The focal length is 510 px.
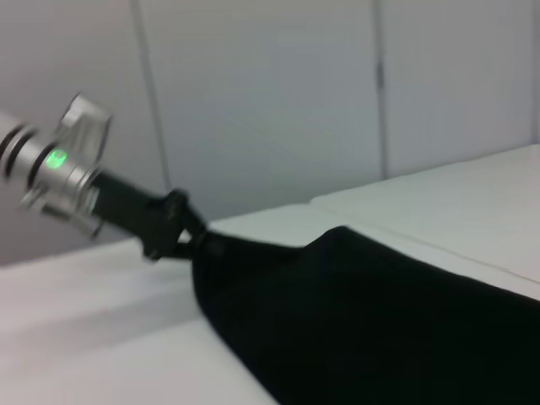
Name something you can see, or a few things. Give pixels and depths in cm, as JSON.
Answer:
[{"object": "shirt", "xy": [371, 320], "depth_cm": 44.1}, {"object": "pale wall", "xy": [270, 101], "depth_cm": 87.9}]

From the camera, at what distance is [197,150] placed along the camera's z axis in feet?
2.835

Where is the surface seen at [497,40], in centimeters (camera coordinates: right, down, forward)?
(44.0, -32.4, 102.3)

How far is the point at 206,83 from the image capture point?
0.840 meters

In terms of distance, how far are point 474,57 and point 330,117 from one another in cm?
33.1

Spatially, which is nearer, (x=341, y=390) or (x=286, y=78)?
(x=341, y=390)

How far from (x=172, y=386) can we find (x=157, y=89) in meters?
0.559

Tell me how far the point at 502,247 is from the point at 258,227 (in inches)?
12.94

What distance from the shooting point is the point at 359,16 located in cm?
89.4

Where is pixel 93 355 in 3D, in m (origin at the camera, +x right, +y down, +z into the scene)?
(-0.153, 0.128, 0.434)

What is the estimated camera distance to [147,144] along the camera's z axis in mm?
851

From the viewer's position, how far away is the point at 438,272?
523 mm

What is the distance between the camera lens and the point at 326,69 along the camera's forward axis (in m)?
0.897

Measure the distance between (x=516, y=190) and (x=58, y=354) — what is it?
700 millimetres

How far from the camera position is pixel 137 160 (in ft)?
2.795

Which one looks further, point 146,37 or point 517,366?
point 146,37

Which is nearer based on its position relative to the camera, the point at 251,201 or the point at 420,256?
the point at 420,256

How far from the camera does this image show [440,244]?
0.619 m
